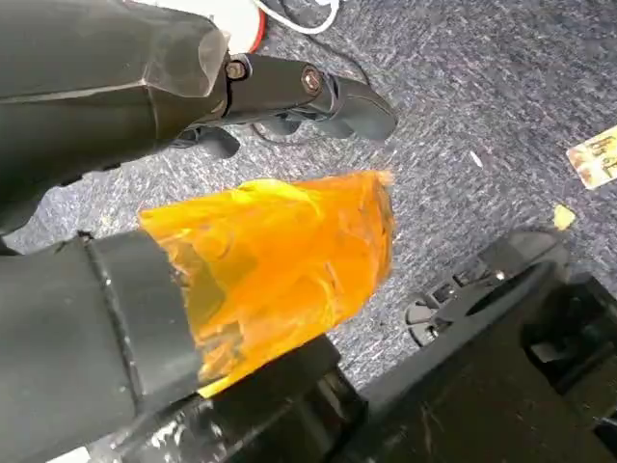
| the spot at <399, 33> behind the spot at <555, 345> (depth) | 0.418 m |
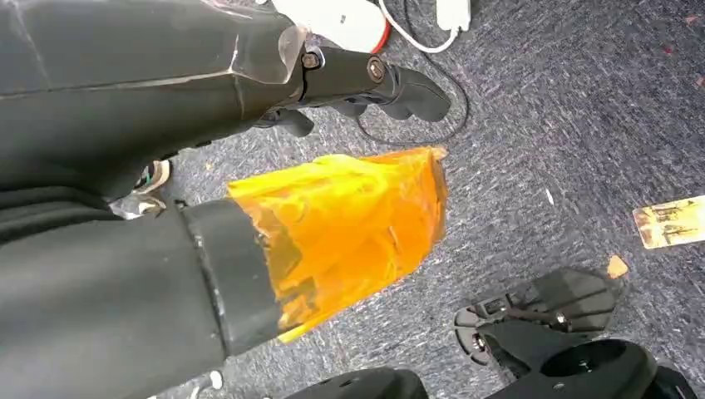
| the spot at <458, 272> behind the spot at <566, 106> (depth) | 0.090 m |
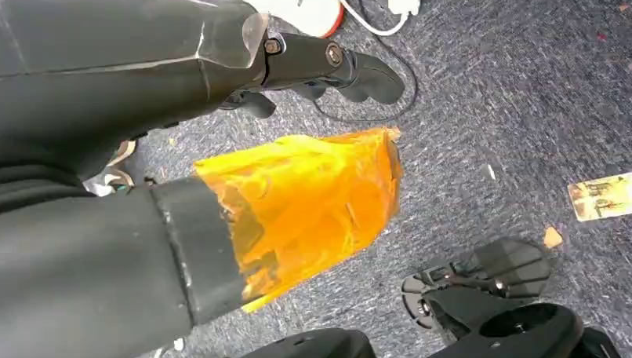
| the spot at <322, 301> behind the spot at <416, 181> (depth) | 0.108 m |
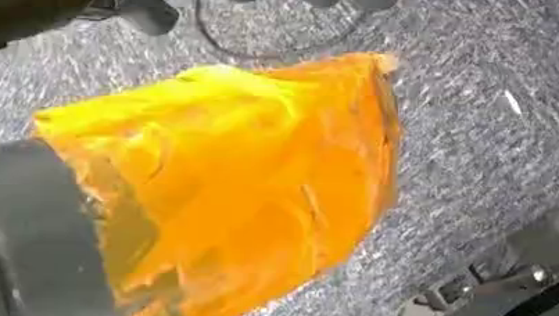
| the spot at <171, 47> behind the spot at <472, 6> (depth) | 0.171 m |
